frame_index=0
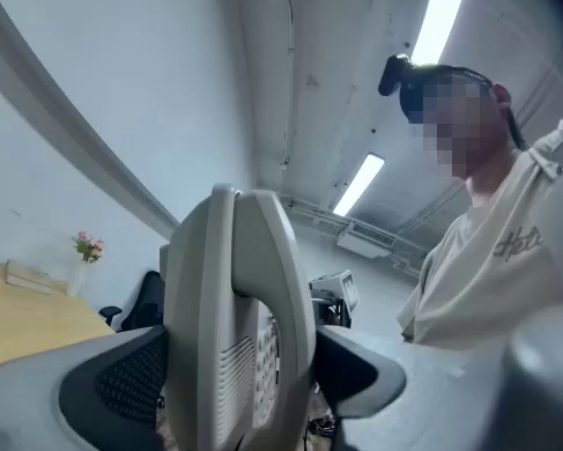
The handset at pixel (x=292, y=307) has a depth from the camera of 8 cm.
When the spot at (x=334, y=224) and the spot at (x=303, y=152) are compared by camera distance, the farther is the spot at (x=334, y=224).
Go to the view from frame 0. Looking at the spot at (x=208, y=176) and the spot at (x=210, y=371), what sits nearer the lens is the spot at (x=210, y=371).
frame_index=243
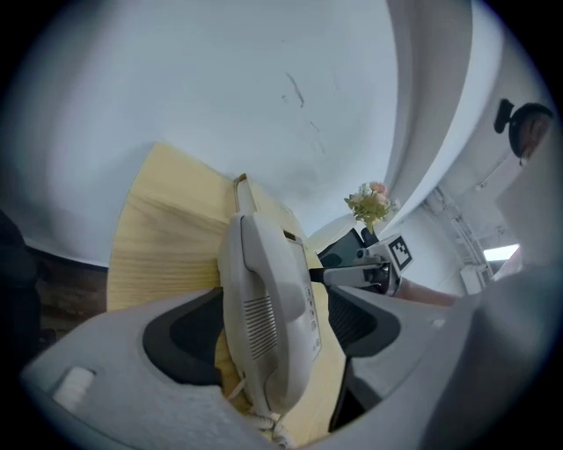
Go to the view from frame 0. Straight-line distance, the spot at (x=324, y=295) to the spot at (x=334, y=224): 353 cm.
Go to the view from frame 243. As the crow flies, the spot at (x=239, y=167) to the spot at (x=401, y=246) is 39 cm.
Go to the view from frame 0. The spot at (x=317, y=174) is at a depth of 284 cm.
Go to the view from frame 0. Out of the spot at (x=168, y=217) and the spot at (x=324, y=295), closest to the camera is the spot at (x=324, y=295).
